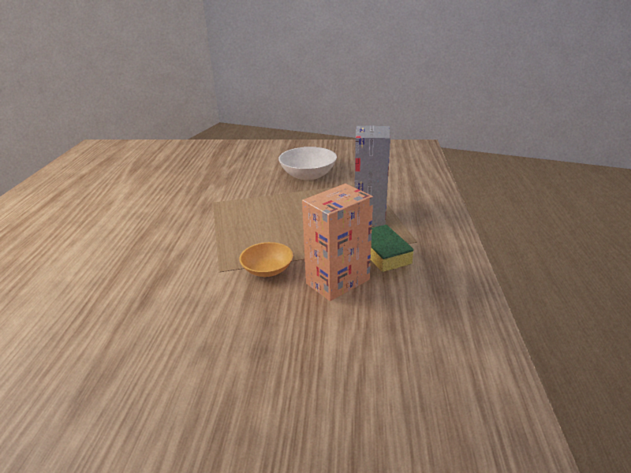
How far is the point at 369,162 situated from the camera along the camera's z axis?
907 millimetres

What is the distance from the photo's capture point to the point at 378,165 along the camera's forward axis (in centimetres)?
90.9

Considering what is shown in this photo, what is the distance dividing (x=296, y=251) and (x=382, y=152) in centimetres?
25.6

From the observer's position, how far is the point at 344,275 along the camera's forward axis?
0.774 m

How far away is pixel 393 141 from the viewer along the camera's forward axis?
142.9 cm

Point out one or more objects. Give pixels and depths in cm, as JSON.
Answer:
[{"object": "sponge", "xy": [389, 249], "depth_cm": 84.5}, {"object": "bowl", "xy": [266, 258], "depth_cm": 88.2}, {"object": "box", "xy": [337, 240], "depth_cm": 72.7}]

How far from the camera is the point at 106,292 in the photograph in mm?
818

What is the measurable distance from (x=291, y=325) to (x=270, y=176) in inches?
23.02

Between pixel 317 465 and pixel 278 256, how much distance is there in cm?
42.3

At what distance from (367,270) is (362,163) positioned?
0.744 feet

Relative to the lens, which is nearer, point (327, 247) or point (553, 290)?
point (327, 247)

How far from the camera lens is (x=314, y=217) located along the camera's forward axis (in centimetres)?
72.5

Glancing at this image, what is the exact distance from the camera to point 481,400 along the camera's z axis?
0.600m

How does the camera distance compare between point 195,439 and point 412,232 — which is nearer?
point 195,439

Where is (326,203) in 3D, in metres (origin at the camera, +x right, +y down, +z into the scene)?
(0.017, -0.051, 0.721)

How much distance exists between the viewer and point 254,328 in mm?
727

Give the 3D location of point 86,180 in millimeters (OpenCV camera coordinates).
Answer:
(-615, -149, 1237)

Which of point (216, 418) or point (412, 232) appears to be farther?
point (412, 232)
